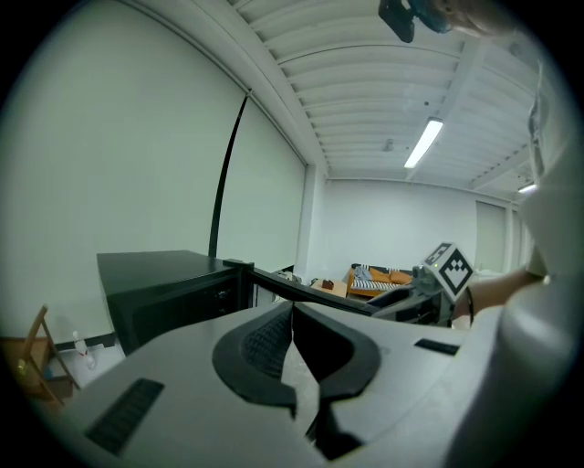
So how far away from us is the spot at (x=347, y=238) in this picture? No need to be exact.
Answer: 3.3 m
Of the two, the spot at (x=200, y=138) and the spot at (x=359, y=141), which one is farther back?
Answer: the spot at (x=359, y=141)
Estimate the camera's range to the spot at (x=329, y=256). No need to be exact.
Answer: 3.5 m
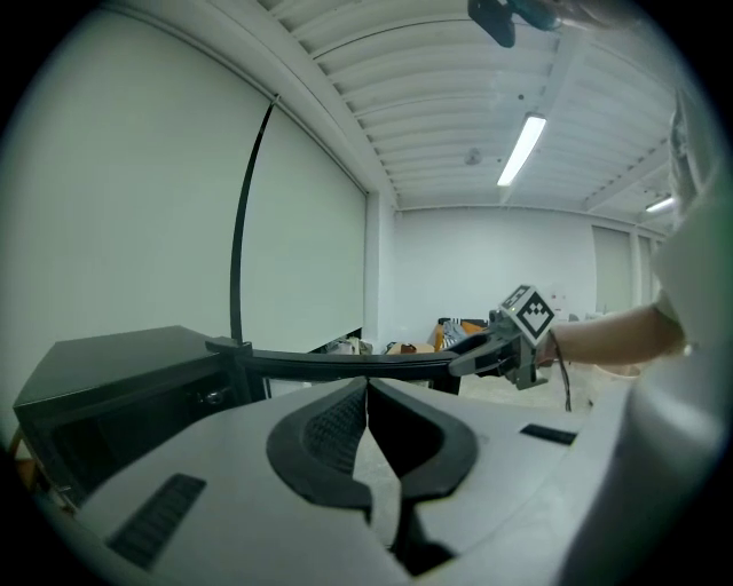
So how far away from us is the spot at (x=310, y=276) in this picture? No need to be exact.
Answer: 1.4 m
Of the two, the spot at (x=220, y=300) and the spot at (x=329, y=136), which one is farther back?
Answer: the spot at (x=329, y=136)
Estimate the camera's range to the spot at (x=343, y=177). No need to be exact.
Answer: 1.8 m
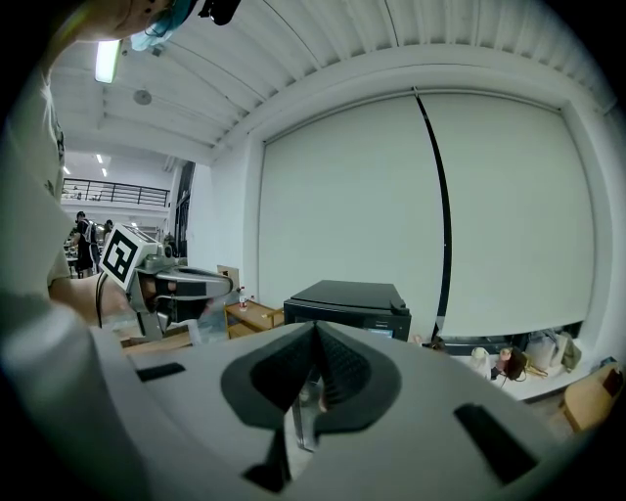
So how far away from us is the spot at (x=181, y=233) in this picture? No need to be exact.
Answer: 3.8 m
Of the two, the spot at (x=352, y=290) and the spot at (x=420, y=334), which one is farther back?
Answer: the spot at (x=420, y=334)
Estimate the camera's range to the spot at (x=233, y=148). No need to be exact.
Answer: 1.7 m
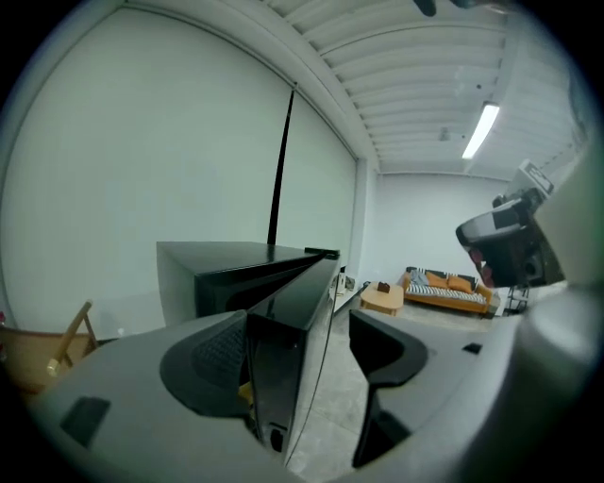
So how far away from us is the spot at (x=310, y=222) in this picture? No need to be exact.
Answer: 1.5 m
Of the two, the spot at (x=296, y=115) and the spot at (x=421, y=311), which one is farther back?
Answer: the spot at (x=421, y=311)
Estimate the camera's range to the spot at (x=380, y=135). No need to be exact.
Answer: 1.9 m
